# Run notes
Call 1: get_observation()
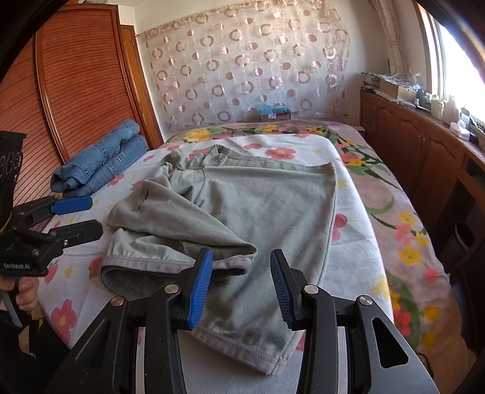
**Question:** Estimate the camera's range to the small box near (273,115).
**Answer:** 169.8 cm

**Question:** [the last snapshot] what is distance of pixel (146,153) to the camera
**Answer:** 47.9 cm

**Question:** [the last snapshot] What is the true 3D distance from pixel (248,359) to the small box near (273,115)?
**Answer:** 191.5 cm

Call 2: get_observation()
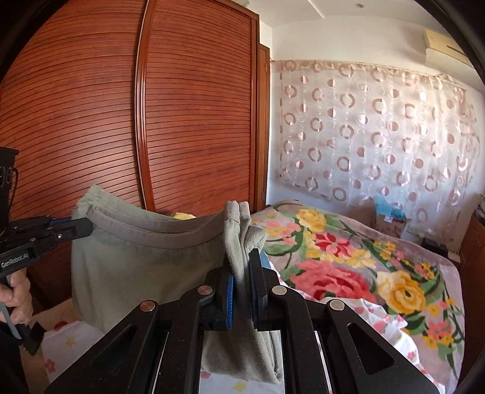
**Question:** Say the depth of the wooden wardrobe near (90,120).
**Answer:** 46.6 cm

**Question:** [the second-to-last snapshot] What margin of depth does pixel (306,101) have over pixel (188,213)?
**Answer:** 148.8 cm

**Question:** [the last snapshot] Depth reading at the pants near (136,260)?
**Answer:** 14.7 cm

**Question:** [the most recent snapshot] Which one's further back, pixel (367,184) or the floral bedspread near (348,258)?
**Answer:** pixel (367,184)

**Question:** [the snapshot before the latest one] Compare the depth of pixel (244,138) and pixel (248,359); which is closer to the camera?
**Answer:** pixel (248,359)

